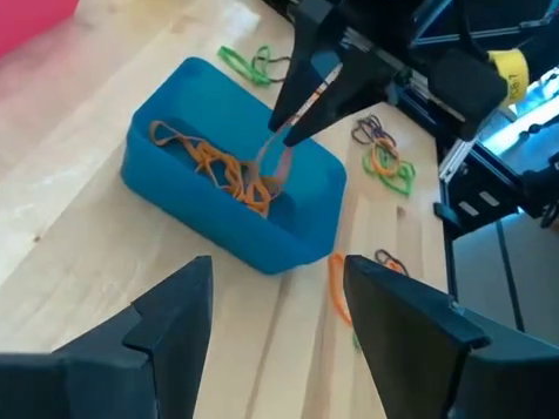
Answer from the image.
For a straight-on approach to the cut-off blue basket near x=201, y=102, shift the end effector 5.1 centimeters left and 2.9 centimeters up.
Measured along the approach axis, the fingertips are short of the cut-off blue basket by 28.7 centimeters.
